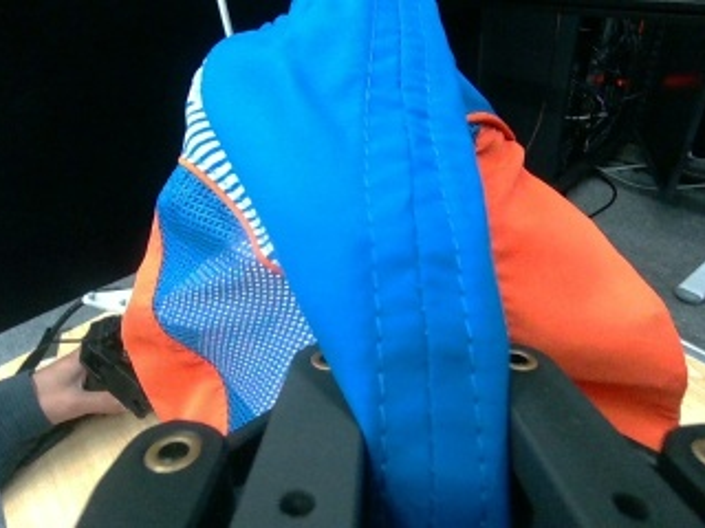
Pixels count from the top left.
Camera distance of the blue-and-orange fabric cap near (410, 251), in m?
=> Roughly 0.073 m.
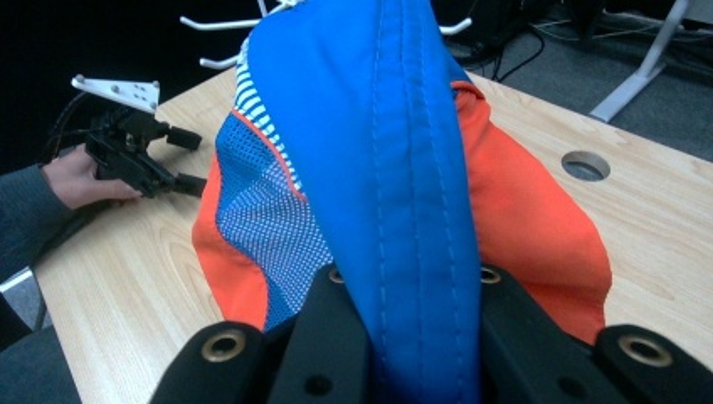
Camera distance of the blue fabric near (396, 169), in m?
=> Roughly 0.074 m.
